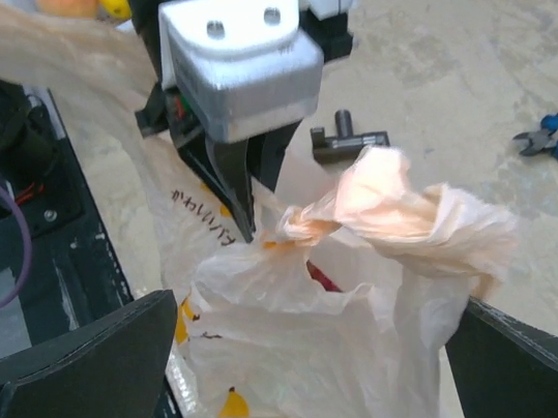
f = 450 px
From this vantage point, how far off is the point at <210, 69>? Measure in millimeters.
Approx. 140 millimeters.
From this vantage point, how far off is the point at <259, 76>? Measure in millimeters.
Approx. 139 millimeters.
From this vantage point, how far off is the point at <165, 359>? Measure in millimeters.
Approx. 139 millimeters.
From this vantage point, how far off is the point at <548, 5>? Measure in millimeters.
Approx. 585 millimeters.
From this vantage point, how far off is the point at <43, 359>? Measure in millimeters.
Approx. 87 millimeters.
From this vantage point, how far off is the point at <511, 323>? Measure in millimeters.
Approx. 102 millimeters.
